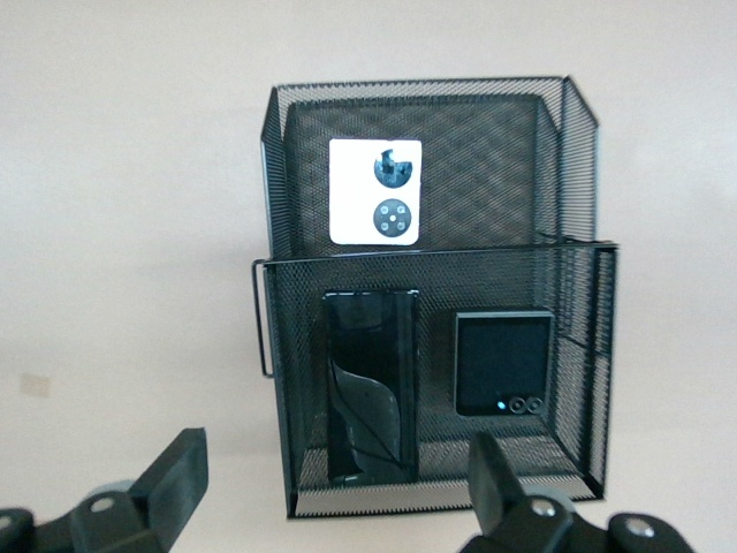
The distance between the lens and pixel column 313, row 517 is 33cm.
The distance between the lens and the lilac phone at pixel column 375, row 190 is 36cm.
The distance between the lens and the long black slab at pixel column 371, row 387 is 34cm.
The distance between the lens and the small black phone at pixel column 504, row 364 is 34cm.
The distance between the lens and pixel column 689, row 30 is 43cm.
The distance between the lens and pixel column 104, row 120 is 43cm.
